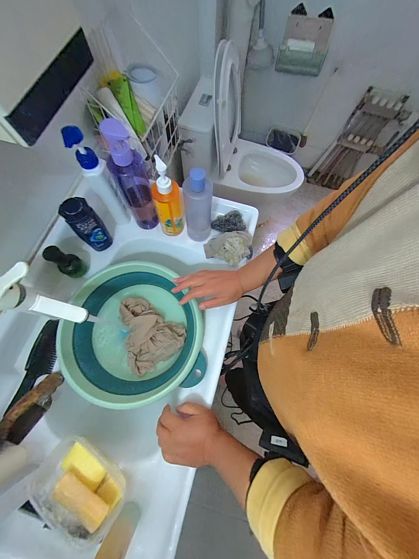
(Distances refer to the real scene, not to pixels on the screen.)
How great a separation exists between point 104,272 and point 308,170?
188.3 centimetres

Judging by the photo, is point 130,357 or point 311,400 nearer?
point 311,400

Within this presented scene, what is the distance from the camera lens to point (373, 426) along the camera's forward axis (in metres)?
0.155

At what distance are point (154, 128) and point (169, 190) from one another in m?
0.269

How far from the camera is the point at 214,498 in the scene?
2.312 ft

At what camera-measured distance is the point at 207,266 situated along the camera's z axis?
1.904ft

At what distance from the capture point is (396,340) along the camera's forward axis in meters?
0.161

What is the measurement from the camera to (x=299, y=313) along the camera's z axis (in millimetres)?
301

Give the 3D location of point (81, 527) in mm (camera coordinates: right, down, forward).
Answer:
(-223, 433, 362)

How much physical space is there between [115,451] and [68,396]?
167mm

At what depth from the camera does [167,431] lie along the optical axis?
1.274 ft

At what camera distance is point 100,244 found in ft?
1.750

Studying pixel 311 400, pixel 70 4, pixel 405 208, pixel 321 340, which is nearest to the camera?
pixel 405 208

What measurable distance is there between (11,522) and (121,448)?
7.15 inches

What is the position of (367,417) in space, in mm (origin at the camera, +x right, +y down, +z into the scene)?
(122, 107, 160)

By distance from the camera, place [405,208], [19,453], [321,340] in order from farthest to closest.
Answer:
1. [19,453]
2. [321,340]
3. [405,208]

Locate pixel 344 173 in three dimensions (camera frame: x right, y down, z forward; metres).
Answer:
(0.972, -0.767, 1.497)

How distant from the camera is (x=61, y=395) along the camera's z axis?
0.477 metres

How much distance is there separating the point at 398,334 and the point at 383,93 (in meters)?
1.633

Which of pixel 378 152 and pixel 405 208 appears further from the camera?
pixel 378 152

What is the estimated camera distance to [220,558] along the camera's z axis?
53.7cm

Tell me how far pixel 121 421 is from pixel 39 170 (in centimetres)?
60.9
